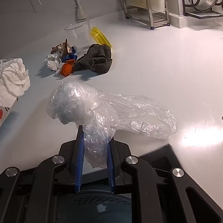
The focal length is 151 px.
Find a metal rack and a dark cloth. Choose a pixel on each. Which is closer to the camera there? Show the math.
Metal rack: pixel (150, 8), depth ≈ 38.6 cm
Dark cloth: pixel (95, 59), depth ≈ 29.3 cm
Compare the depths: 29.3 < 38.6
Closer: dark cloth
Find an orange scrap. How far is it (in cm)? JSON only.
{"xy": [66, 69], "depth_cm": 34.2}
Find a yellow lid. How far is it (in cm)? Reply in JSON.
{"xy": [100, 34], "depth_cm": 35.5}
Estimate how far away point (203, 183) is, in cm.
11.2
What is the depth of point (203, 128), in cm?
16.0
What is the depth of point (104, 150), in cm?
10.9
